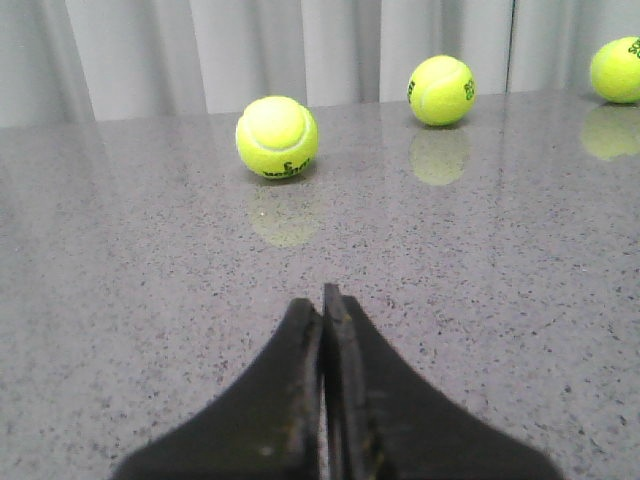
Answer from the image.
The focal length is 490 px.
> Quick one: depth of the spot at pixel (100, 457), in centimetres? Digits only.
18.1
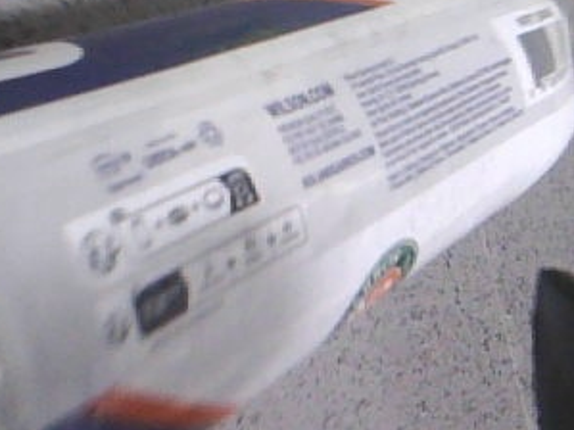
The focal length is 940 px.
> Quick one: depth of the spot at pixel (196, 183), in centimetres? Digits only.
13.2
